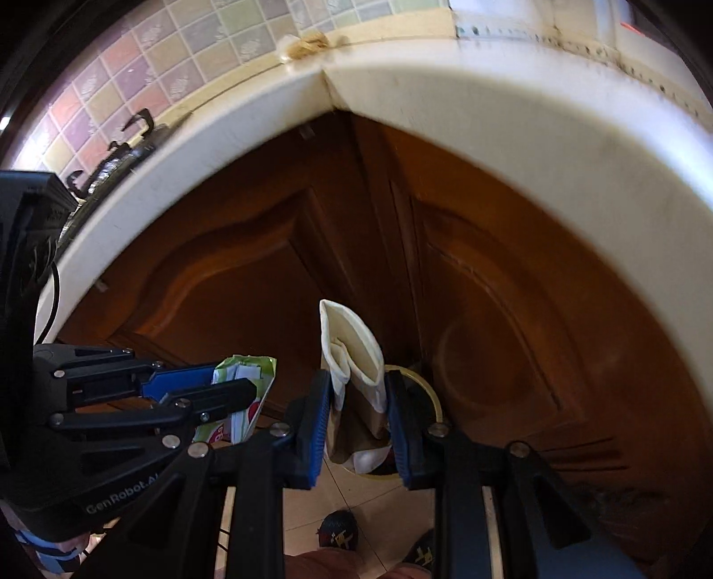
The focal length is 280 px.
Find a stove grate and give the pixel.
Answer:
(149,121)

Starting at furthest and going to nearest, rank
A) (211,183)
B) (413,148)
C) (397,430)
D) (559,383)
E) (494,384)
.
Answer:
(494,384) → (211,183) → (413,148) → (559,383) → (397,430)

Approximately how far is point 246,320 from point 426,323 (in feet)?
0.763

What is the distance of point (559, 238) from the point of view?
2.78 inches

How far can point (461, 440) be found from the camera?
0.232 ft

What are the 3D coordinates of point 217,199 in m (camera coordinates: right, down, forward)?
(-0.112, -0.085, 0.185)

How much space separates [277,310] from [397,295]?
0.188 meters

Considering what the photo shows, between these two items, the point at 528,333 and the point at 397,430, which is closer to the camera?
the point at 397,430

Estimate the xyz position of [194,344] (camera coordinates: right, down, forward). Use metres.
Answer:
(-0.207, 0.049, 0.300)

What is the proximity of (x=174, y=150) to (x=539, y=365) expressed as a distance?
0.271 meters

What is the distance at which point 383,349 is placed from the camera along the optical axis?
1.800 ft

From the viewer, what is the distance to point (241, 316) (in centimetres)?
30.9

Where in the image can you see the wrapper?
(264, 371)

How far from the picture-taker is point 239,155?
16.1cm

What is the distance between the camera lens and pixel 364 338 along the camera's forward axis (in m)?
0.124

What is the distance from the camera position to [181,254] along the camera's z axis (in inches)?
8.15

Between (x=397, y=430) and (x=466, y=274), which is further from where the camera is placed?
(x=466, y=274)

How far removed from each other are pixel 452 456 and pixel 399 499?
0.717 meters

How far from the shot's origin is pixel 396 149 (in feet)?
0.498
